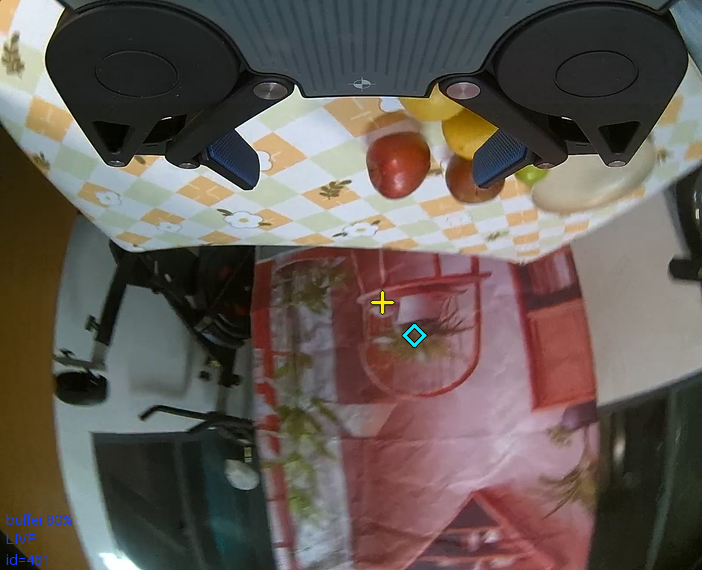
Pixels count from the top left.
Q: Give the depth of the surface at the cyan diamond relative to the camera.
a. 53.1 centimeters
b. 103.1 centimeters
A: b
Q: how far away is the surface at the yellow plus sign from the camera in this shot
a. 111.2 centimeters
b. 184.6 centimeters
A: a
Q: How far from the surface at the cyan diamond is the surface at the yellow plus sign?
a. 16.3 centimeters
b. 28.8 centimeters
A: a
